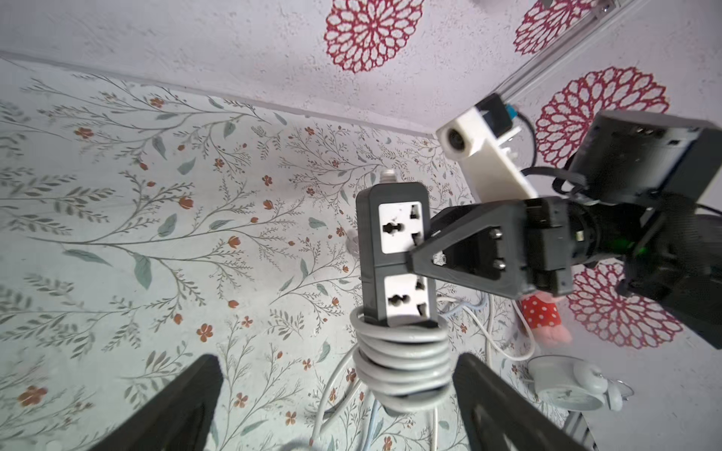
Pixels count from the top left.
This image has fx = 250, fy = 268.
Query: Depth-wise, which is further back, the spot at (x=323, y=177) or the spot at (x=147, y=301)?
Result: The spot at (x=323, y=177)
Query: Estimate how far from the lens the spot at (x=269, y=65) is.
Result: 0.412m
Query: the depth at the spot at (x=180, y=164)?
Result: 0.328m
